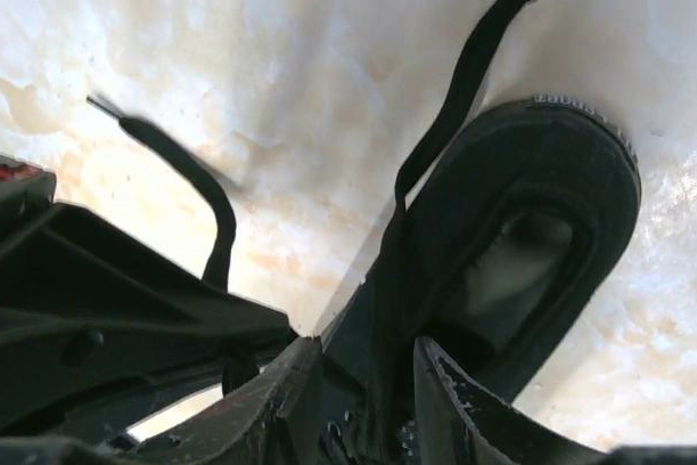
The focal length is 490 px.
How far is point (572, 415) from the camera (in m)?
0.22
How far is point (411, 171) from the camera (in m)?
0.19
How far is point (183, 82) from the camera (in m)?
0.21
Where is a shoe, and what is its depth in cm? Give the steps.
Position in the image: (502, 247)
Endpoints: (380, 247), (560, 341)
Apparent size = sqrt((560 - 380)^2 + (341 - 247)^2) = 203 px
Actual size ≈ 6.7 cm
Distance = focal length * actual size / apparent size = 490 * 6.7 / 203 = 16.2 cm
